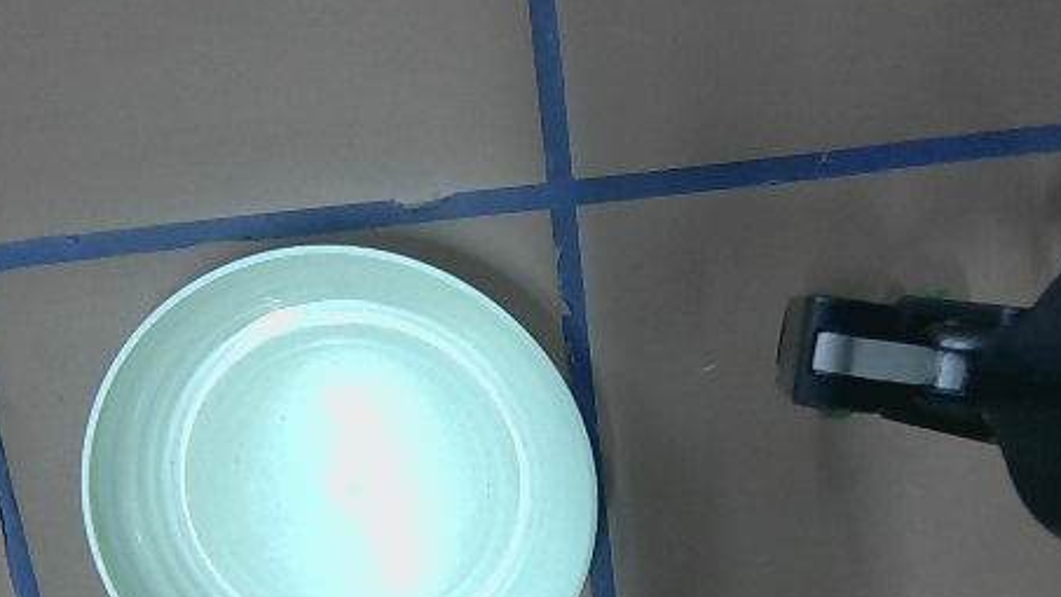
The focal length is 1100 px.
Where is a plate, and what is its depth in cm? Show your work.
Position in the image: (338, 464)
Edges: (88, 435), (592, 543)
Size in the image = √((592 − 88)² + (543 − 435)²) = 515 px
Actual size ≈ 19.7 cm
Depth = focal length × actual size ÷ size in the image = 1100 × 19.7 ÷ 515 = 42.1 cm
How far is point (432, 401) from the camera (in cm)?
43.0
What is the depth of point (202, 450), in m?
0.434
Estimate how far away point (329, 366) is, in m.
0.426
